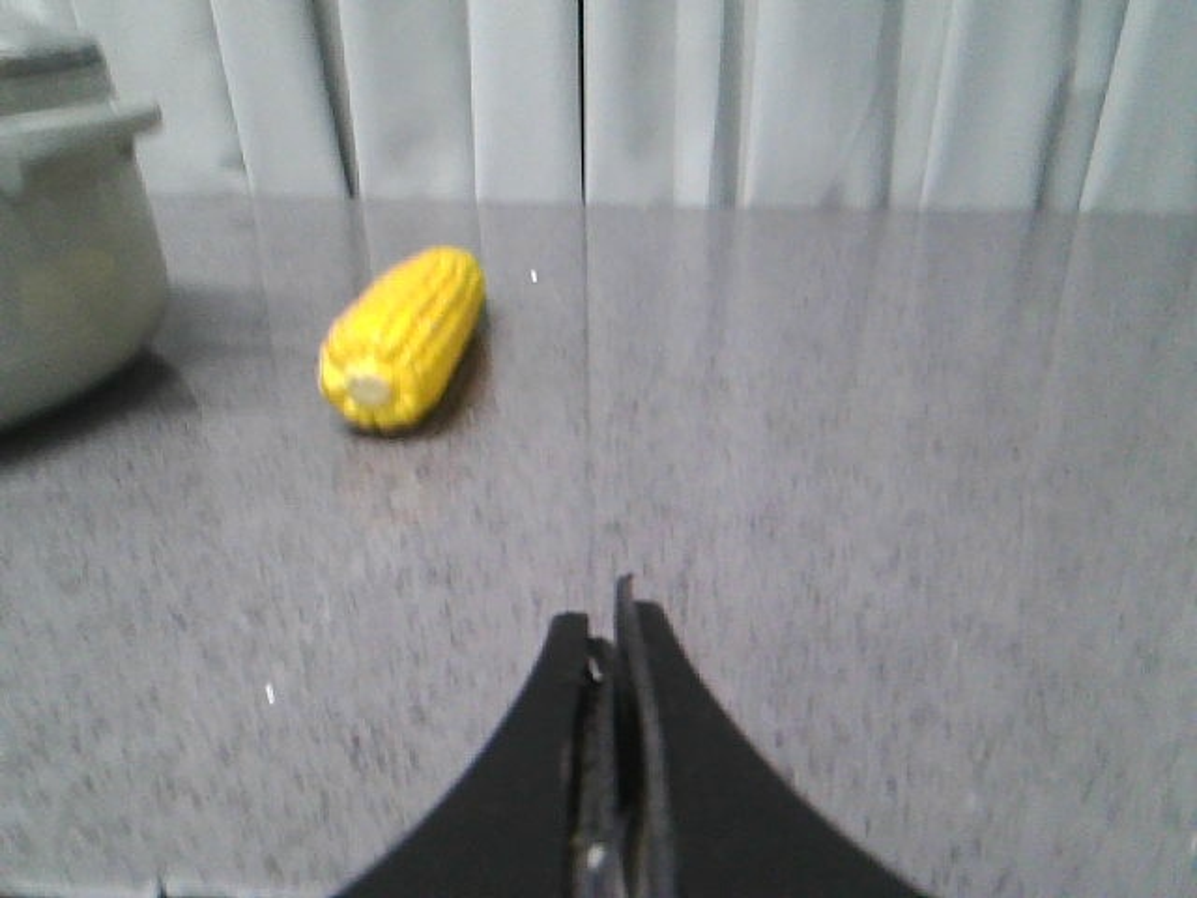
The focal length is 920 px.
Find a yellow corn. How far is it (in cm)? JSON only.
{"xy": [393, 350], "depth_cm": 36.3}
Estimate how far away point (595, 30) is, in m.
0.70
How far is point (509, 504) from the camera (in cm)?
33.4
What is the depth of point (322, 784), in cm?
22.0
